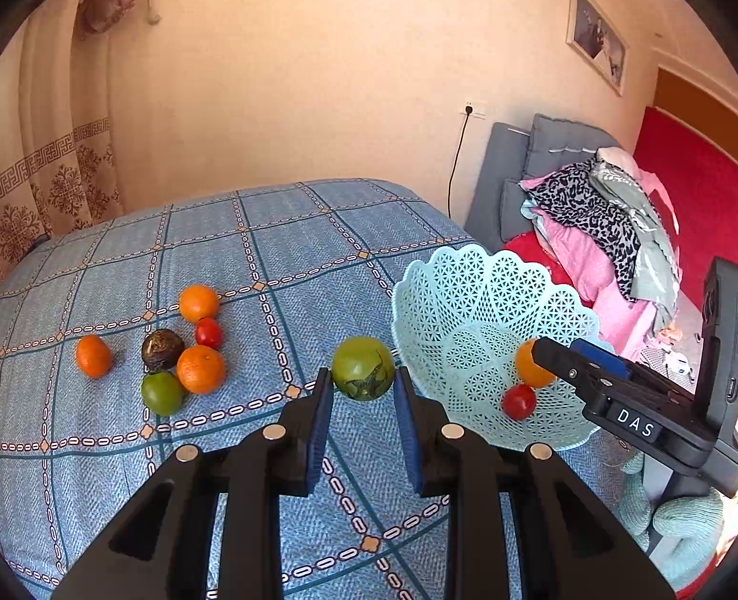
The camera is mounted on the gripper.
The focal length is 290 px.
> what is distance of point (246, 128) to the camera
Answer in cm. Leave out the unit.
86.6
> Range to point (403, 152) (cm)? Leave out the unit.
119.3
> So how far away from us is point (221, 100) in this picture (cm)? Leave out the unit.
75.1
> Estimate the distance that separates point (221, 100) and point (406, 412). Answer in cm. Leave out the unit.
111.6
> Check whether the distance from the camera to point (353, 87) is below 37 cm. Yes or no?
no
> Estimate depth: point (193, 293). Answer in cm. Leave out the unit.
23.5
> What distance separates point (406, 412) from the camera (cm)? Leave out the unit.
9.4
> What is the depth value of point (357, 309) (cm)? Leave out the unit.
29.1
